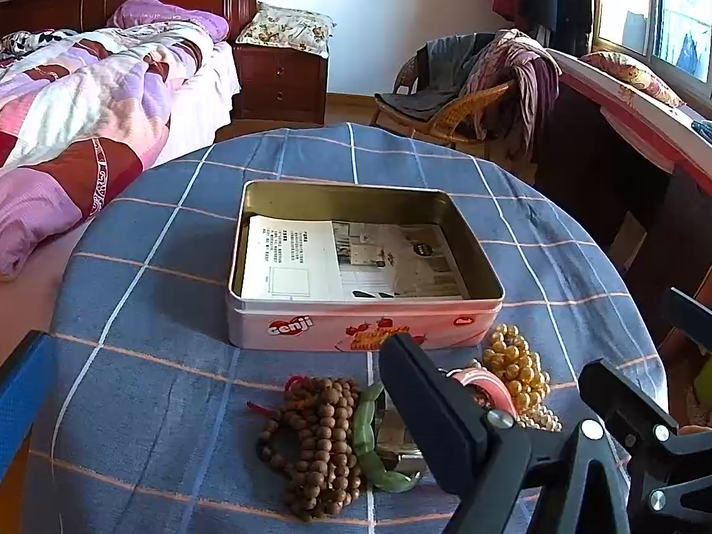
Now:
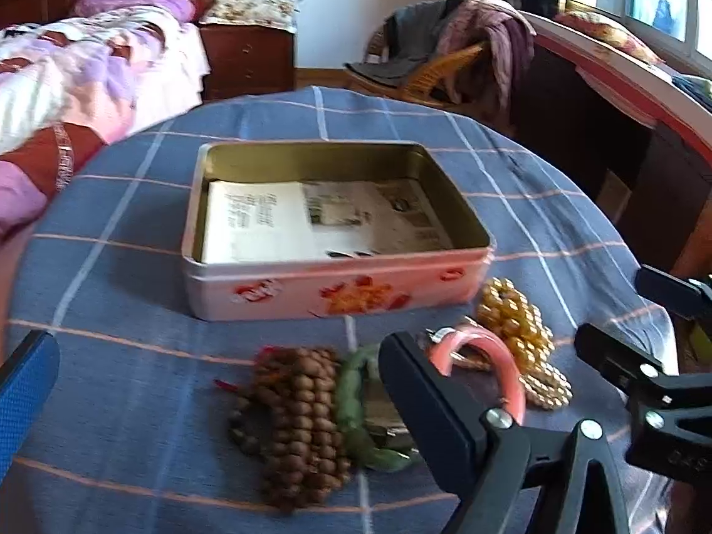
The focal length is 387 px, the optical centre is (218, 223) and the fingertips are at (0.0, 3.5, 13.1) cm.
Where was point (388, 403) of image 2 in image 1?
[399, 430]
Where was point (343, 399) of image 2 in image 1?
[360, 426]
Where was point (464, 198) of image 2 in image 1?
[481, 248]
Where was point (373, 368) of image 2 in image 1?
[388, 400]
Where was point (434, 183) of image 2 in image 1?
[454, 231]
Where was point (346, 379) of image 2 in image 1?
[363, 409]
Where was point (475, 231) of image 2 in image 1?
[488, 279]
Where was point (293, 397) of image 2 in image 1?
[317, 422]
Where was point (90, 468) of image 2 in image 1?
[131, 475]
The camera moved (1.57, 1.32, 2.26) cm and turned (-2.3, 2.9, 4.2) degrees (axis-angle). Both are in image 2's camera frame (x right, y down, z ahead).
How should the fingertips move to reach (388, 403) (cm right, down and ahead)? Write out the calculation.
Match in image 1: (399, 430)
Lens distortion: too large to triangulate
Depth by eye ≈ 16.0 cm
Right of the camera ≈ 8.3 cm
Down from the camera ≈ 8.8 cm
From the fingertips = (right, down, depth) − fingertips = (8.3, 8.8, 16.0) − (0.0, 3.5, 13.1) = (8.3, 5.3, 2.9) cm
If I closed now, would that point be between the fingertips? no
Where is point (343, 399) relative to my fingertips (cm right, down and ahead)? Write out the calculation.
Match in image 1: (360, 426)
Lens distortion: too large to triangulate
Depth by eye ≈ 16.0 cm
Right of the camera ≈ 5.9 cm
Down from the camera ≈ 8.2 cm
From the fingertips = (right, down, depth) − fingertips = (5.9, 8.2, 16.0) − (0.0, 3.5, 13.1) = (5.9, 4.7, 2.9) cm
If I closed now, would that point be between the fingertips? no
